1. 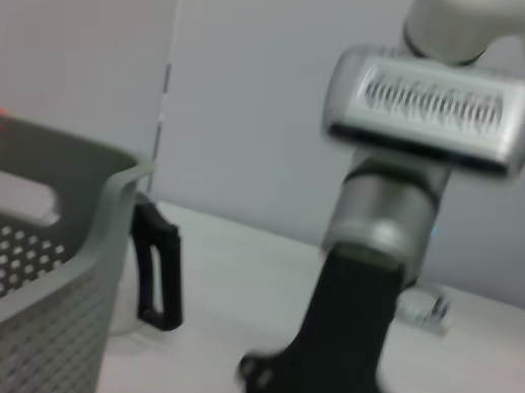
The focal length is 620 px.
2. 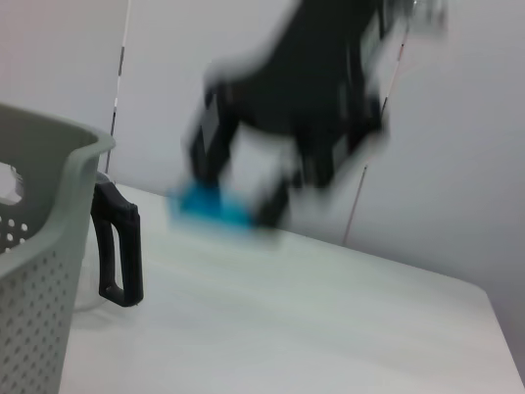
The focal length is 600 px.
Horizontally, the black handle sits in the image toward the left.
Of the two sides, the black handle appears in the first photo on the left.
